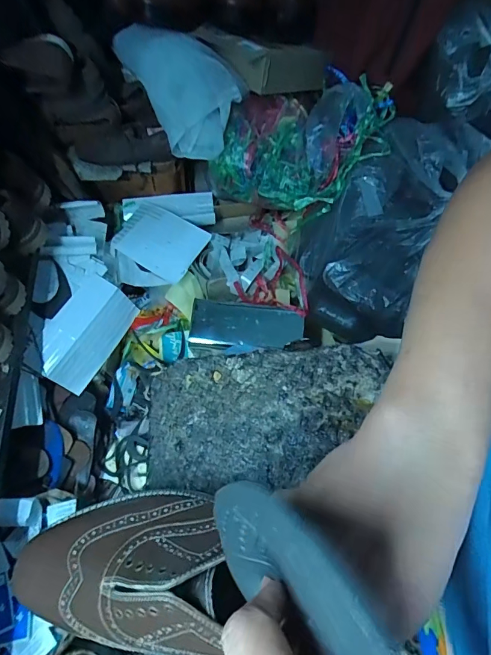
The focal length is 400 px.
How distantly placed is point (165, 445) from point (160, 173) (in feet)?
2.126

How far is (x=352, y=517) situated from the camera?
0.663ft

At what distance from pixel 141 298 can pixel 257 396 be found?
58.3cm

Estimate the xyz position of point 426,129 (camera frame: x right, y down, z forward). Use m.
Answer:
(0.336, -0.367, 0.736)

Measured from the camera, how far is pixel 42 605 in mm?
301

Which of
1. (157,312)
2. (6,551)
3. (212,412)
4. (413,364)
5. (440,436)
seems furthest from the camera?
(157,312)

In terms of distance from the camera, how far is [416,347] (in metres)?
0.219

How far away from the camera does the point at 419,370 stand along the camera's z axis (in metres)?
0.208

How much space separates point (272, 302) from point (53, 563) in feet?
1.941

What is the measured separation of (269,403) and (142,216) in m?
0.660

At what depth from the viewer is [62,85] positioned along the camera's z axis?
0.661m

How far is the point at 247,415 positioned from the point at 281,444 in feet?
0.144

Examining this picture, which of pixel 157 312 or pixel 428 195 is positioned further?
pixel 157 312

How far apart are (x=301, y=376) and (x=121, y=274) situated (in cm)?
60.4

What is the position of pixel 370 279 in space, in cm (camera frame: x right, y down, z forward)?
(22.6, -8.6, 71.6)

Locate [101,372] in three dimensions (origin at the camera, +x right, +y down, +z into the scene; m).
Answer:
(-0.297, 0.094, 0.820)

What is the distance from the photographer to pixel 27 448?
70.0cm

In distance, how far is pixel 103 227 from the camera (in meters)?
0.841

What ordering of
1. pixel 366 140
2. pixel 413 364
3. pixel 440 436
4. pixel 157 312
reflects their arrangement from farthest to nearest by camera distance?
pixel 157 312 → pixel 366 140 → pixel 413 364 → pixel 440 436

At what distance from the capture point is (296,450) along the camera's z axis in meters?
0.367

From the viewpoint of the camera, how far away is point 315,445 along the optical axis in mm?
364

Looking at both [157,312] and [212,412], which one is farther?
[157,312]
